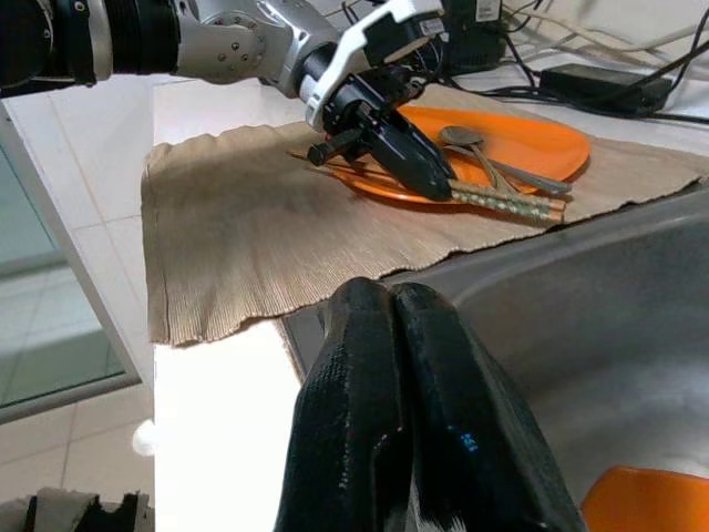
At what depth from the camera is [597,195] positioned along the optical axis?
1.042 ft

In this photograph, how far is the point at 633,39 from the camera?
0.503m

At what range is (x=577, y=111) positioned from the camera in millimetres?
509

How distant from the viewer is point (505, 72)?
25.62 inches

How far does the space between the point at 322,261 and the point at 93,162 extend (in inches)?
29.20

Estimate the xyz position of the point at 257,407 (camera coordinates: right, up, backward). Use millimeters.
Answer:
(-40, -63, -193)

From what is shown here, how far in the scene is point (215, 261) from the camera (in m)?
0.285

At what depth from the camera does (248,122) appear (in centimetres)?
54.9

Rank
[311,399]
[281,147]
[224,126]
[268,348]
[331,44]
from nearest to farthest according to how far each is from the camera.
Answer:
[311,399]
[268,348]
[331,44]
[281,147]
[224,126]

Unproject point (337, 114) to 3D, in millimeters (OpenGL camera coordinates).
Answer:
(-9, 101, -309)

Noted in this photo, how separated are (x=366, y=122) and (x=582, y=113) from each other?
12.84 inches

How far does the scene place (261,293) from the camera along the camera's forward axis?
0.252m

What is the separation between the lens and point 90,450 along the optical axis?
103.9 centimetres

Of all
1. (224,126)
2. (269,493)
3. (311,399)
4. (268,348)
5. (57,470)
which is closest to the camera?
(311,399)

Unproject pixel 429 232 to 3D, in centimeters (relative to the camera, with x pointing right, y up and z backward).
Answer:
(5.2, 1.9, -29.4)

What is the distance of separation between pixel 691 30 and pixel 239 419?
543 millimetres

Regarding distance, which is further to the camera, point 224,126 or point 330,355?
point 224,126

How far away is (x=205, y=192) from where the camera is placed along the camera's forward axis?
1.223ft

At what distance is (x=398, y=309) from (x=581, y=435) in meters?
0.341

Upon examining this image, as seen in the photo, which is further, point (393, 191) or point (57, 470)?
point (57, 470)

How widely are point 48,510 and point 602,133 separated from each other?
25.55 inches

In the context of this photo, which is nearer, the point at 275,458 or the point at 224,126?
the point at 275,458

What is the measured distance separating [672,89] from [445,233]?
358 millimetres
